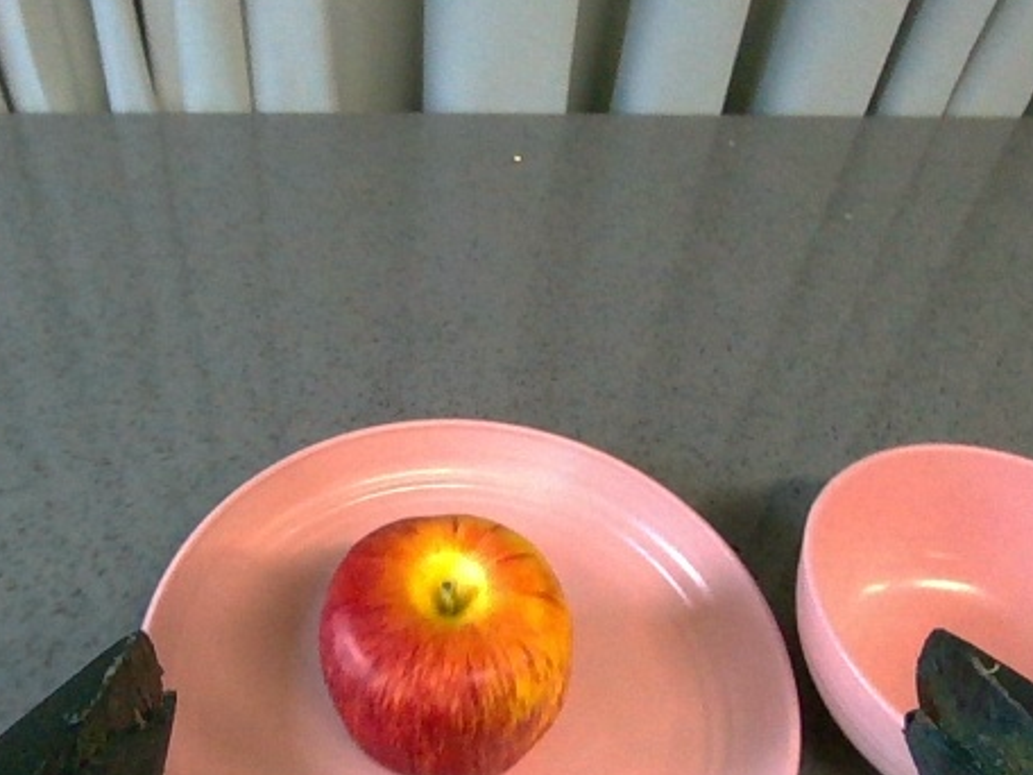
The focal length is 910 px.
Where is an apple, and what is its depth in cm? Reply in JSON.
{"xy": [445, 612], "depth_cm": 23.0}
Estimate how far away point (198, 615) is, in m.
0.28
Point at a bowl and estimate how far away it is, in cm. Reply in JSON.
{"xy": [988, 544], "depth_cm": 31.1}
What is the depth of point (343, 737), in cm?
26.9
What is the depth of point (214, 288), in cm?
43.7
